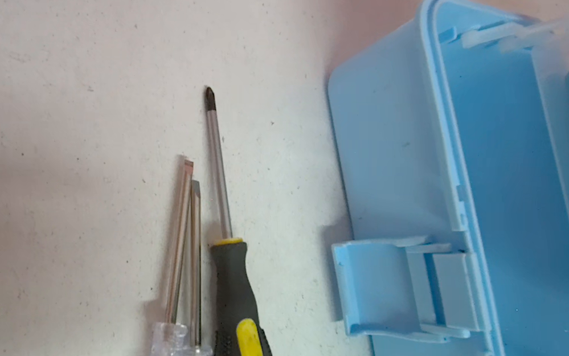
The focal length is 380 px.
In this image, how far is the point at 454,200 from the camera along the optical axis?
0.624ft

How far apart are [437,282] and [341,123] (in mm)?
98

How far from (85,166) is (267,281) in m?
0.108

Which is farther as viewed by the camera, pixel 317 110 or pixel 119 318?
pixel 317 110

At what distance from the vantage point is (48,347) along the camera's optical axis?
131mm

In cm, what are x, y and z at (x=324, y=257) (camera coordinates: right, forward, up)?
(2.1, 23.3, -4.3)

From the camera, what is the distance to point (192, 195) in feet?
0.597

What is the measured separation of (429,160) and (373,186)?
0.118ft

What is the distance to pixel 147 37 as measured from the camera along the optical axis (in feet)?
0.595

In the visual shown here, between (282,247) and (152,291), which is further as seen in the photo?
(282,247)

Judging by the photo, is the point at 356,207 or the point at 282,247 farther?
the point at 356,207

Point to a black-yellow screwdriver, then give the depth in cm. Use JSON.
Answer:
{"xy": [233, 322], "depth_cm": 16.9}

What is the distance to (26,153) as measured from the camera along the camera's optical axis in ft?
0.448

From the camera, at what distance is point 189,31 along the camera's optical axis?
0.650 ft

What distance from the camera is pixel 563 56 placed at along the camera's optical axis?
0.283 metres

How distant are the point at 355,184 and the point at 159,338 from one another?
0.460 ft

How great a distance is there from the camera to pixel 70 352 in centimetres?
13.6

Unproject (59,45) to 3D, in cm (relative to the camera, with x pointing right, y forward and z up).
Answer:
(-9.9, 15.2, 5.5)
